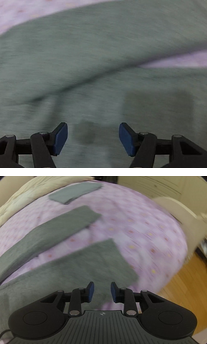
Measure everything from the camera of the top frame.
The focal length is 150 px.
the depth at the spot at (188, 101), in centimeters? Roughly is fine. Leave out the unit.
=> 19
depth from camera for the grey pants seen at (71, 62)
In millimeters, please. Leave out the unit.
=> 197
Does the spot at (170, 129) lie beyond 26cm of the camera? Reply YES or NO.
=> NO
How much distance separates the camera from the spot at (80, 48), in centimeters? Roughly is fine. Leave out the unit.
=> 21
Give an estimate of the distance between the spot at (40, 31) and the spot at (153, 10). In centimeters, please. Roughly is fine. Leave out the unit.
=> 20
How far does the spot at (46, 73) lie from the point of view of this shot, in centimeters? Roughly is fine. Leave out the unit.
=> 19
